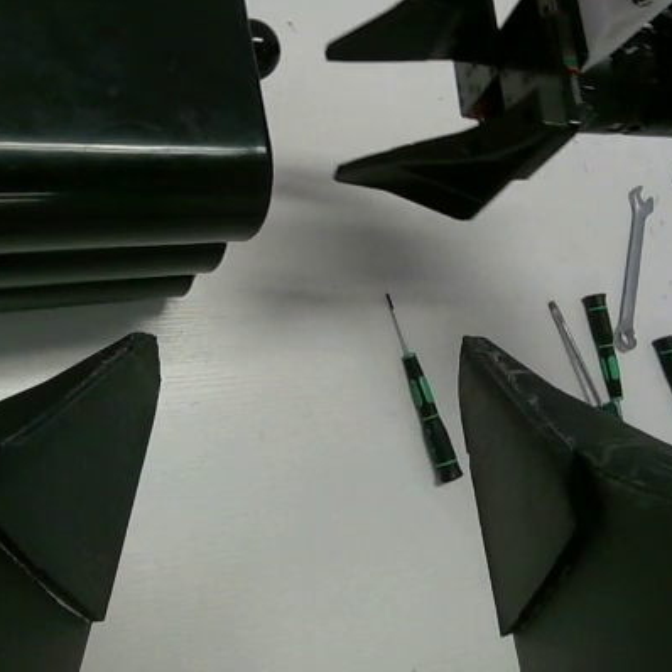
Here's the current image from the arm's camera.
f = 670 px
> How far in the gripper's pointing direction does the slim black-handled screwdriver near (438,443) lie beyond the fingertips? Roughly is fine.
Around 132 millimeters
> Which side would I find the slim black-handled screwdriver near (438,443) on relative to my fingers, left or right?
Right
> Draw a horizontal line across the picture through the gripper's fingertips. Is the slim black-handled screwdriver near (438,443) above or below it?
Below
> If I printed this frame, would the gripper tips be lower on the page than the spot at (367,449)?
No
